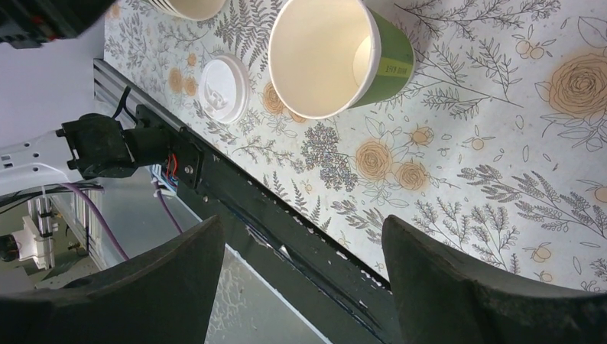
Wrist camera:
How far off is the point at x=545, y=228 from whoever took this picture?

The point at x=545, y=228 lies at roughly 25 cm from the camera.

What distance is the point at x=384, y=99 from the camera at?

The range from the camera to the point at x=384, y=99 is 31 cm.

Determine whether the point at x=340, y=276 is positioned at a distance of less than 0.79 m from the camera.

yes

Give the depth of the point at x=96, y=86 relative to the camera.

The point at x=96, y=86 has a depth from the camera of 72 cm.

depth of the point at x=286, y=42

Measured from the camera, the point at x=286, y=42 is 25 cm away.

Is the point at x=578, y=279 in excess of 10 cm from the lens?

yes

